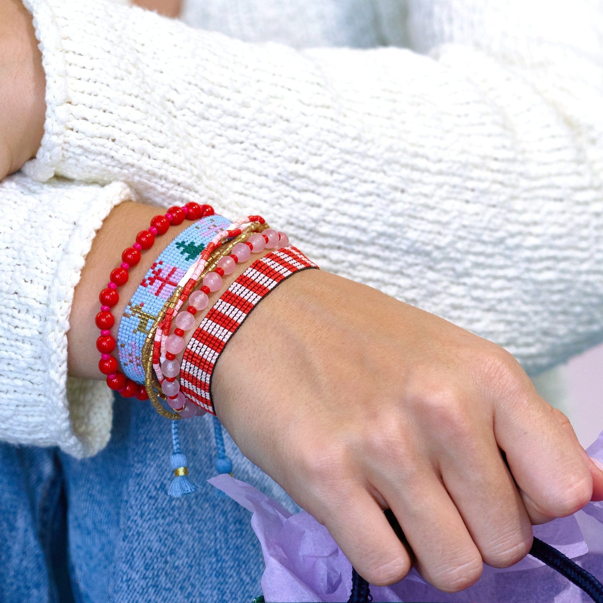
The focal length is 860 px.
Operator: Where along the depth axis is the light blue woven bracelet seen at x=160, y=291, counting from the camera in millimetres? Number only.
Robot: 246
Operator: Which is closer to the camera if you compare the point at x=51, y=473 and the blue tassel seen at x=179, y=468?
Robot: blue tassel seen at x=179, y=468
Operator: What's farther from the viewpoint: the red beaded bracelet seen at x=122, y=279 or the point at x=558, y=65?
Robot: point at x=558, y=65
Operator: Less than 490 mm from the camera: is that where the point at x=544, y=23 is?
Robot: yes
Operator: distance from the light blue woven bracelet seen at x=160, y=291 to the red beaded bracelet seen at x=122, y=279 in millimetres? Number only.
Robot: 12
